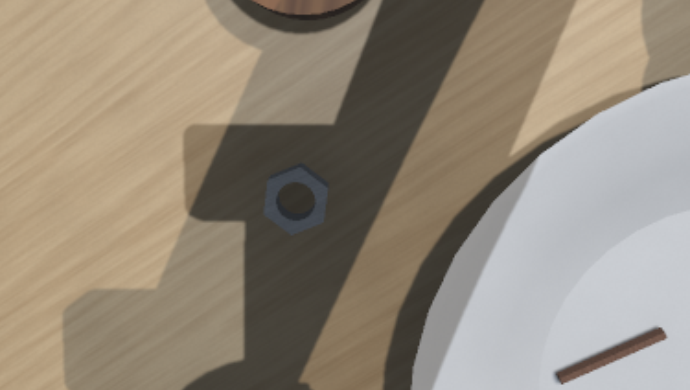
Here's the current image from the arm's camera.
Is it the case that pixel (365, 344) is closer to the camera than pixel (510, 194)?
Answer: No
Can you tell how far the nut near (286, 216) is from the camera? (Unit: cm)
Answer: 18.2
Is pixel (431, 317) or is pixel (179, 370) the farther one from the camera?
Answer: pixel (179, 370)
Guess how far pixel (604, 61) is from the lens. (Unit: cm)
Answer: 18.2
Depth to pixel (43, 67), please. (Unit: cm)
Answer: 18.1
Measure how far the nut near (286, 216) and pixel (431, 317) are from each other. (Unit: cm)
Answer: 4.6
